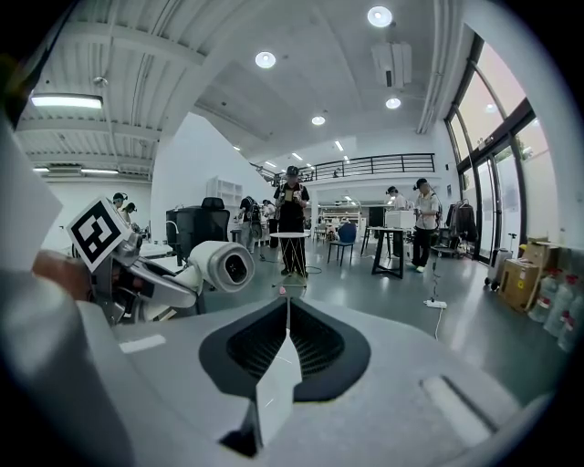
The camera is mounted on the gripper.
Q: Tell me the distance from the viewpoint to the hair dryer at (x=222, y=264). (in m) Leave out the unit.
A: 0.163
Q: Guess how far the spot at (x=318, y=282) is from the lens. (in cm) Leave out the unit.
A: 171.8
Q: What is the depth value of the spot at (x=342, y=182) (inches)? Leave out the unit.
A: 206.5
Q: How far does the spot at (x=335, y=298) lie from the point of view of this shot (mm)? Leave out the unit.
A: 1324
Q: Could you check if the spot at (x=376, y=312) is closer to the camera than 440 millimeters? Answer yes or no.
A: no
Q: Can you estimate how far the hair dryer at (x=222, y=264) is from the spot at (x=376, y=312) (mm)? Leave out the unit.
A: 1411
